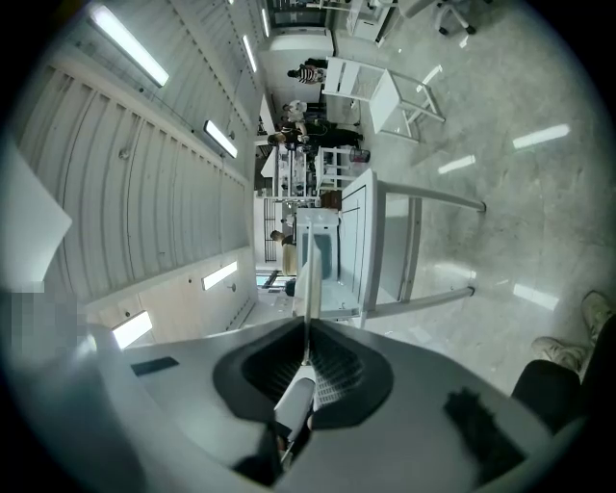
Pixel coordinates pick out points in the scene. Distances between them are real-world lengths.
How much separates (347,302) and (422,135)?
145.1cm

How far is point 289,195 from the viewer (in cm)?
370.2

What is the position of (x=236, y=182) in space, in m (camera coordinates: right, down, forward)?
(-1.939, -1.697, 3.400)

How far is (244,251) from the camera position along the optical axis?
3.96 meters

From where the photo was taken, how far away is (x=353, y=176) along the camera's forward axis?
2621 mm

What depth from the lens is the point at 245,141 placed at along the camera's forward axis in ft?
11.78

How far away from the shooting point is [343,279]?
74.7 cm

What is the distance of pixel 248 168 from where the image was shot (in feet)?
12.71

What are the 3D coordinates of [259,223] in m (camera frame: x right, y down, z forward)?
(-1.591, -0.724, 4.391)

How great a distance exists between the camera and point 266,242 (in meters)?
4.47

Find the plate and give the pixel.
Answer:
(308, 290)

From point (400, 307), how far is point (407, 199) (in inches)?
17.74

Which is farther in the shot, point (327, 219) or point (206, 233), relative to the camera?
point (206, 233)

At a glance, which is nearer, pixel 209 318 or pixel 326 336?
pixel 326 336

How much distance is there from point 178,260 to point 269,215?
2.99m

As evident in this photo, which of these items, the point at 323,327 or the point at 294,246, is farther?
the point at 294,246

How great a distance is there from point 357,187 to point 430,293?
1.01m

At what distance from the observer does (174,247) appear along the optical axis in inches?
63.64
